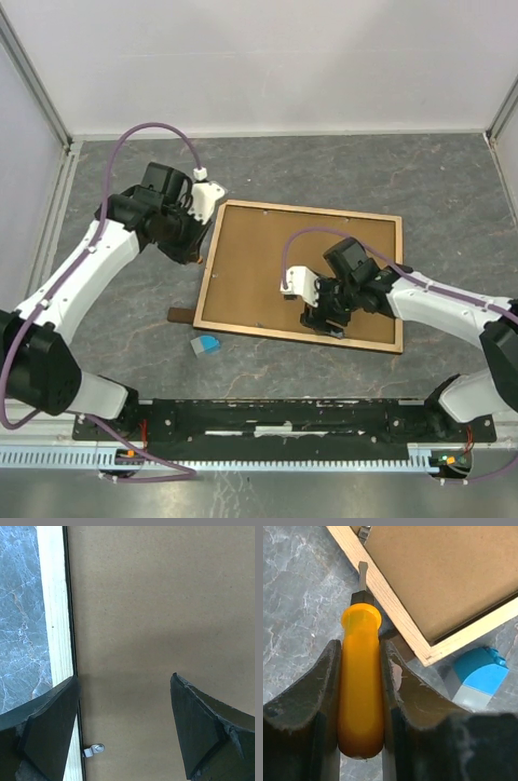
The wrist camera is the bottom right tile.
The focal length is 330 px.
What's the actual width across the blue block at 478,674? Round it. 4 centimeters
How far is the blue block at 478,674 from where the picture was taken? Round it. 28 centimeters
